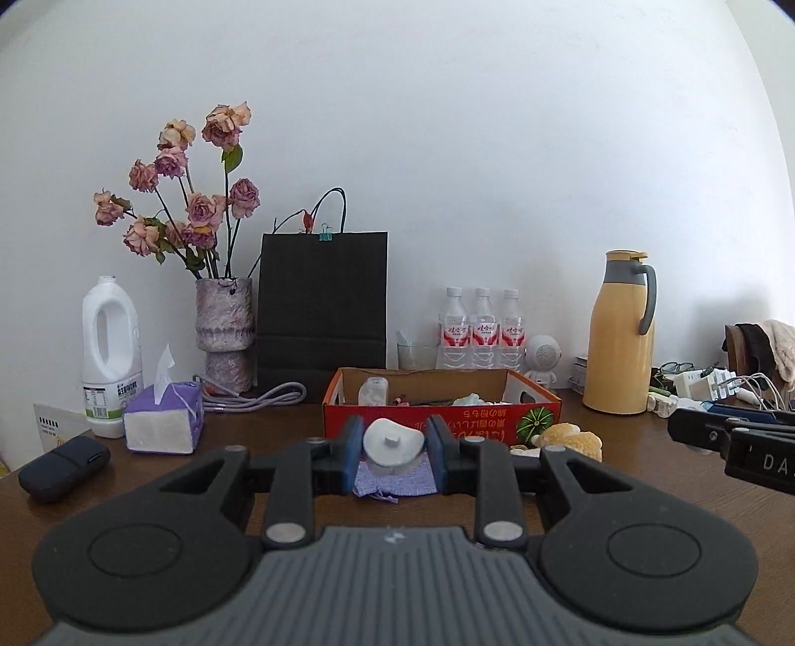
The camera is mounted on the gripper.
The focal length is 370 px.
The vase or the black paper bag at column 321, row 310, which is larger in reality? The black paper bag.
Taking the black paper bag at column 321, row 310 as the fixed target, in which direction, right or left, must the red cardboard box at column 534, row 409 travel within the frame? Left.
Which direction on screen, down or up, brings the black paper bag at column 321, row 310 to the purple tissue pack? Down.
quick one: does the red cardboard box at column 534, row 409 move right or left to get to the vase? Left.
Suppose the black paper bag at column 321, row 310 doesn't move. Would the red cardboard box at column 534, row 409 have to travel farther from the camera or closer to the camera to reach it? Farther.
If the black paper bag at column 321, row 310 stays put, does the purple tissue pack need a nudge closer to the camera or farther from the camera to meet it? Farther.
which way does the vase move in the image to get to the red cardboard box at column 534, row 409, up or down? Down.
